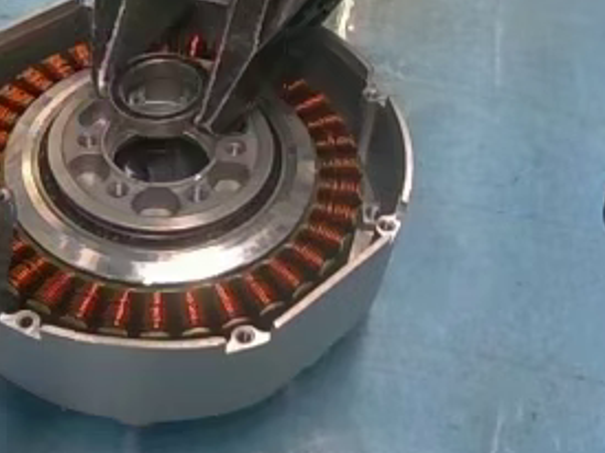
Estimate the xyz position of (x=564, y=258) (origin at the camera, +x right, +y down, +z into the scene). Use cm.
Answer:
(5.8, 0.7, 20.1)

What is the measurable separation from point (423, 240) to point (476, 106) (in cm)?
4.9

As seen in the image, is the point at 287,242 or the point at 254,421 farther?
the point at 254,421

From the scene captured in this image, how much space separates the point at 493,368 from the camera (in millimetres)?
181

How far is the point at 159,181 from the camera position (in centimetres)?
15.3

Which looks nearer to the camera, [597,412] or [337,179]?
[337,179]

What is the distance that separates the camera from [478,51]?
24.1cm

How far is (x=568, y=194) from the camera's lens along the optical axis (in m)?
0.213

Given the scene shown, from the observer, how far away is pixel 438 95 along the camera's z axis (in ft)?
0.747

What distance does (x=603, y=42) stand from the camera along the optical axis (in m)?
0.251

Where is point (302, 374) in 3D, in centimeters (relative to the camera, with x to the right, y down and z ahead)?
(0.0, 2.9, 17.3)

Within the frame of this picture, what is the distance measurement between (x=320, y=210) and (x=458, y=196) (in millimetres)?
67

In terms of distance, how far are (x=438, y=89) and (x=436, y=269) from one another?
0.058 m

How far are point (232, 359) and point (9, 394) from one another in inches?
2.10

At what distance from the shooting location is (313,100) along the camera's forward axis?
0.163 m

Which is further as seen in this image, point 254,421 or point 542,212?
point 542,212

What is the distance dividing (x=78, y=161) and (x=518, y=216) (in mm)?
106

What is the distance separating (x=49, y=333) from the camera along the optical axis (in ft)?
0.421

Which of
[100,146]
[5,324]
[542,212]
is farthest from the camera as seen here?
[542,212]

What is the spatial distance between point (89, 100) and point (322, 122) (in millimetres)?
43

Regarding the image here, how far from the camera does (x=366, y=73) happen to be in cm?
16.7

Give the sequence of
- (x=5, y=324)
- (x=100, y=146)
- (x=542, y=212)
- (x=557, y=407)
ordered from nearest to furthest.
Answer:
(x=5, y=324) → (x=100, y=146) → (x=557, y=407) → (x=542, y=212)

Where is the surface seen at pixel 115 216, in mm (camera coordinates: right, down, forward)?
(-31, -2, 141)
